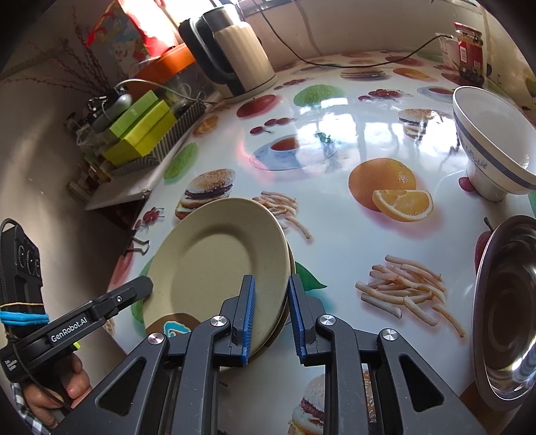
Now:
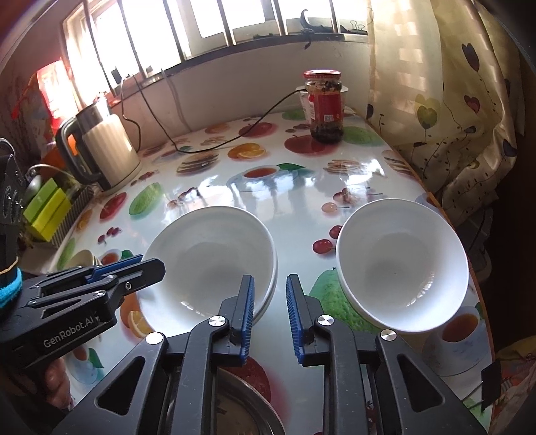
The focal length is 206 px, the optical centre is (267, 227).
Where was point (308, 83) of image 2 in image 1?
[459, 31]
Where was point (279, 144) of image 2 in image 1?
[438, 75]
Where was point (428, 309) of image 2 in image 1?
out of view
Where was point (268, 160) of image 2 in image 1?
[440, 84]
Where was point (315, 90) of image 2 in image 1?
[467, 39]
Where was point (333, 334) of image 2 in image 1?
on the gripper
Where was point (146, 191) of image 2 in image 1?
[310, 90]
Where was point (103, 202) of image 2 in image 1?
[233, 107]
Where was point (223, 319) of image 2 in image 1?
on the gripper
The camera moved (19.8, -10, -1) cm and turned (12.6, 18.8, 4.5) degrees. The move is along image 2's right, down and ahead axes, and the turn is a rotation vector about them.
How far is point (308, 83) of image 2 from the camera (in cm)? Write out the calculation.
Same point in image 1: (459, 31)
Lens distortion: too large to triangulate
Depth by eye ≈ 28.2 cm
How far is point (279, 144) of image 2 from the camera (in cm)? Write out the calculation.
Same point in image 1: (438, 75)
Lens distortion: too large to triangulate
Depth by eye ≈ 37.6 cm
